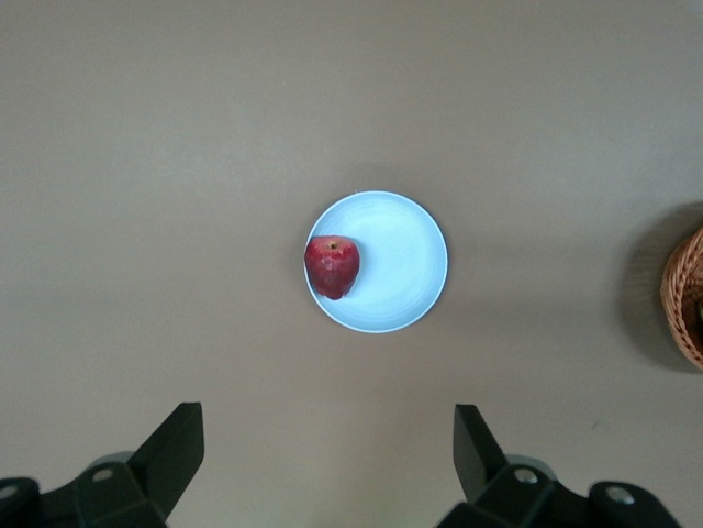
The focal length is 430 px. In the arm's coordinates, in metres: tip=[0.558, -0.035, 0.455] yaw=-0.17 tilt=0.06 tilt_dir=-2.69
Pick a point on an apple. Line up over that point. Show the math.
Apple: at (333, 261)
Spot straight below the gripper: (363, 273)
Gap right in the picture ≈ -0.037 m
Gap up in the picture ≈ 0.024 m
Picture right, in the arm's axes = (cos(yaw), sin(yaw)) = (cos(-0.17), sin(-0.17)) = (0.986, -0.169)
Picture up, in the arm's axes = (-sin(yaw), cos(yaw)) = (0.169, 0.986)
Move = gap right × picture right + gap up × picture up = -0.037 × (0.986, -0.169) + 0.024 × (0.169, 0.986) = (-0.032, 0.030) m
New position = tip + move = (0.558, -0.035) + (-0.032, 0.030) = (0.526, -0.005) m
Distance to move = √((-0.032)² + 0.030²) = 0.044 m
Lined up before the move (within 0.02 m)? 0.044 ≥ 0.02, so no
